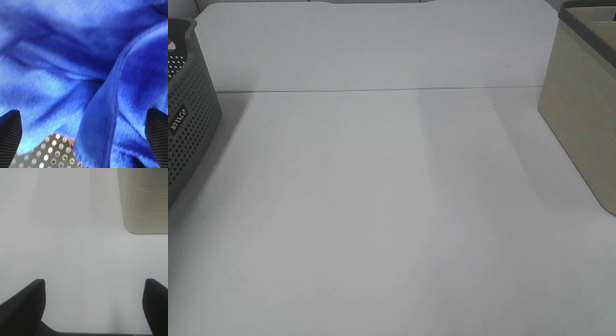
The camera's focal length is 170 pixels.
(1) Could you estimate how far the beige bin near x=160, y=199 is from the fingertips of the gripper?
A. 137 mm B. 252 mm
Solution: B.
